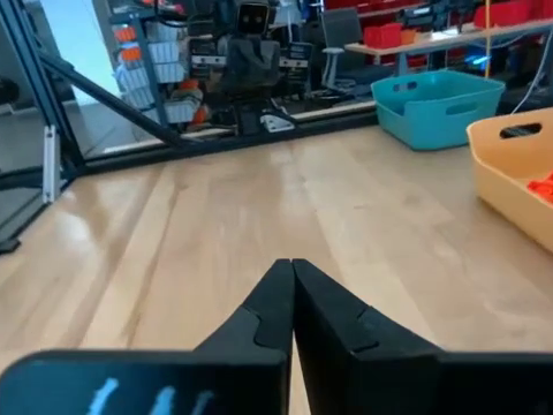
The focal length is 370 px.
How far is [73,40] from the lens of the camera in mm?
4101

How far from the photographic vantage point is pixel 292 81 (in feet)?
1.859

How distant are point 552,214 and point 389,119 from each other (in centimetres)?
35.0

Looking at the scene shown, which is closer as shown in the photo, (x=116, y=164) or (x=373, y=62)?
(x=116, y=164)

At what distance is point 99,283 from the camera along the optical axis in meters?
0.380

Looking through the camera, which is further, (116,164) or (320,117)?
(320,117)

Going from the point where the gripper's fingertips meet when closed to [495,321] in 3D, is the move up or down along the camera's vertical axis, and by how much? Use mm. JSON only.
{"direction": "down", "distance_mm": 63}

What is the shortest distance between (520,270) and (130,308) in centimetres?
34.1

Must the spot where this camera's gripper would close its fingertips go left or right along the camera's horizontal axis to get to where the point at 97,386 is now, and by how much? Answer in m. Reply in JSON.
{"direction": "left", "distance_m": 0.021}

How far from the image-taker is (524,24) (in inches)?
87.90

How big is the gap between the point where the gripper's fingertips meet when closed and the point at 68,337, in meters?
0.292

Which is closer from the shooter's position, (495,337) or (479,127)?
(495,337)

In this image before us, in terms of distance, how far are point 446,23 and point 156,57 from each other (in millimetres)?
1911

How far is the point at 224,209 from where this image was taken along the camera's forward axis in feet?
1.616

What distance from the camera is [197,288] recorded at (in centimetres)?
35.1

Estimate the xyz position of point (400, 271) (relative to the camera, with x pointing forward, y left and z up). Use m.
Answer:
(0.337, -0.109, -0.057)

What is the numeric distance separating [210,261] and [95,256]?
150 millimetres

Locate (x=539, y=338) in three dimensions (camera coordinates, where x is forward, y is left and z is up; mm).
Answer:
(259, -176, -88)

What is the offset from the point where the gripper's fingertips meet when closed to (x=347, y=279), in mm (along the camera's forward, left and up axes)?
(227, -58, -45)

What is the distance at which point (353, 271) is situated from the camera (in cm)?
34.6

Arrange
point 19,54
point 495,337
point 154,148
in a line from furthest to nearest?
point 154,148, point 19,54, point 495,337

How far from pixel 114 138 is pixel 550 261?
3233 millimetres

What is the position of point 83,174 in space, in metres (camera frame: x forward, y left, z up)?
(0.700, 0.376, 0.064)

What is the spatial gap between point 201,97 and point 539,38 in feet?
9.397

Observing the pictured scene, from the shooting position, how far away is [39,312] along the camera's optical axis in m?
0.347

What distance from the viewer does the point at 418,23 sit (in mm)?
2360

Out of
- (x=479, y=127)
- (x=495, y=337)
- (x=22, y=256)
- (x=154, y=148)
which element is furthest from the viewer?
(x=154, y=148)
